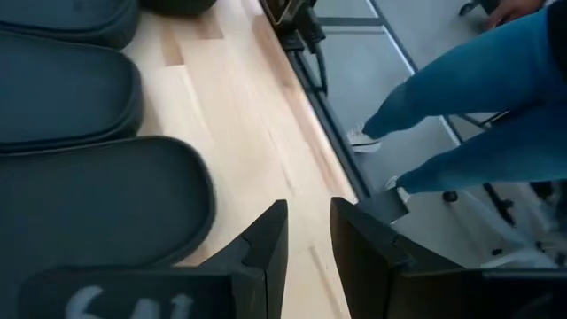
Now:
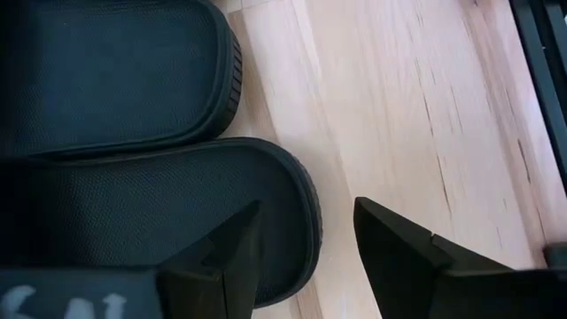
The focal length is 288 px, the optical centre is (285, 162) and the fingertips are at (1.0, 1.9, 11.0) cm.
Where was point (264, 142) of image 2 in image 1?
[174, 139]
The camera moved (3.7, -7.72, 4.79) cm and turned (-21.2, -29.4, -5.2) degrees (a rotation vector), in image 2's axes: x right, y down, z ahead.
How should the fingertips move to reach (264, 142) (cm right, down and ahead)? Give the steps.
In image 1: (174, 139)
Lens distortion: small
With the camera's turn undone = (174, 139) rotated by (21.2, 29.4, 5.2) degrees = (333, 22)
Shift in y = 22 − 142 = -120 px
Pixels from centre = 22 − 162 = -140 px
Depth = (focal length × move down − pixels from centre × move ahead) / shift = (288 × (-7.72) − (-140) × 4.79) / (-120) = (-2223.36 − (-670.6)) / (-120) = -1552.76 / (-120) = 12.9 cm
Right of the camera = (x − centre x) × depth / focal length = (264 − 285) × 12.9 / 288 = -0.9 cm
Down from the camera = (y − centre y) × depth / focal length = (142 − 162) × 12.9 / 288 = -0.9 cm
Offset = (right, down, depth) − fingertips = (-0.9, -0.9, 12.9) − (1.0, 1.9, 11.0) = (-1.9, -2.8, 1.9) cm
Between the fingers? no
